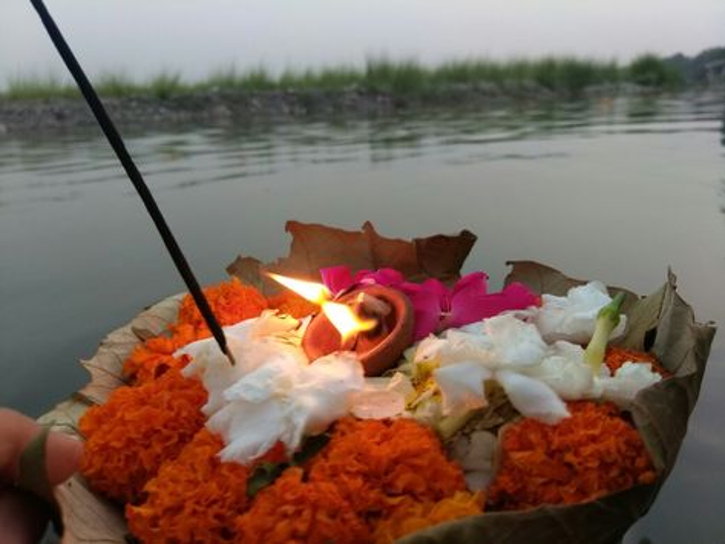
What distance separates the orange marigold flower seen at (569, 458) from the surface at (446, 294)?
3.7 inches

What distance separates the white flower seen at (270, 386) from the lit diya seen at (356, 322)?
1.9 inches

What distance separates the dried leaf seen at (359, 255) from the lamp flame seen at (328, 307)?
3.2 inches

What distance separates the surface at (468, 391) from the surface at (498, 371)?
0.4 inches

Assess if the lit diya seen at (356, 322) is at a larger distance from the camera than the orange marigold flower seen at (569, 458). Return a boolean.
true

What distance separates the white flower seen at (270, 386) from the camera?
13.3 inches

